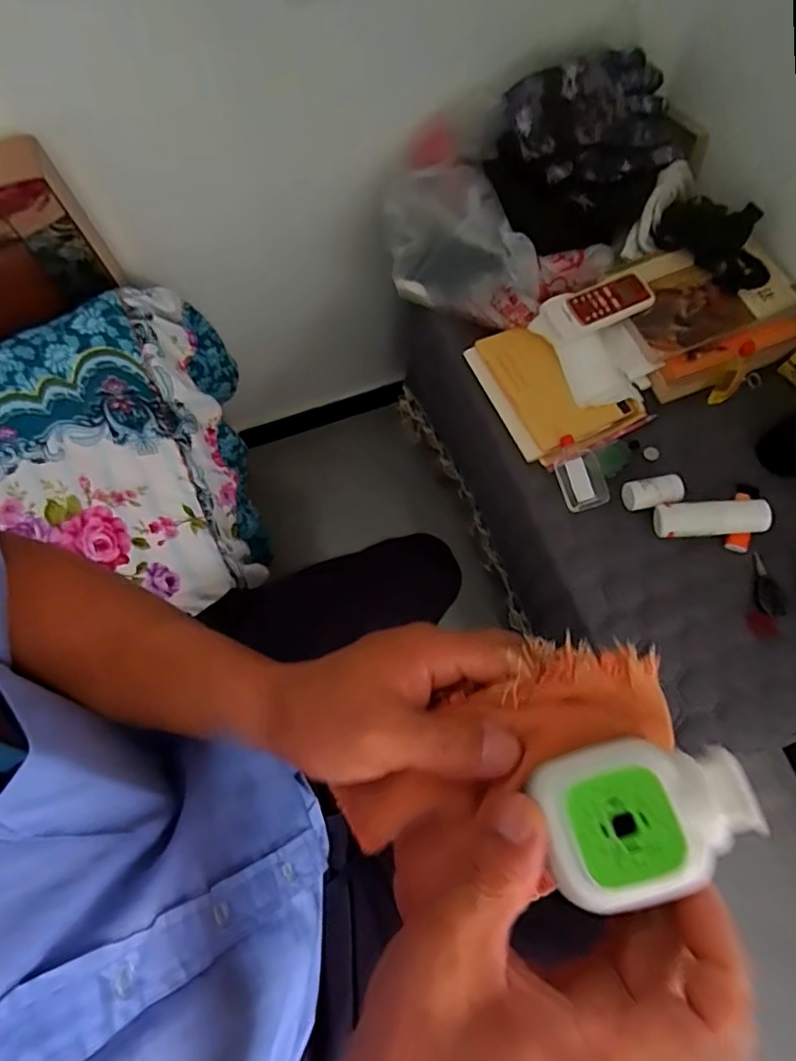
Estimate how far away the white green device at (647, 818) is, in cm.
20.7
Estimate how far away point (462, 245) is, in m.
0.692
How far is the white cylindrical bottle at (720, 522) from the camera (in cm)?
63.7
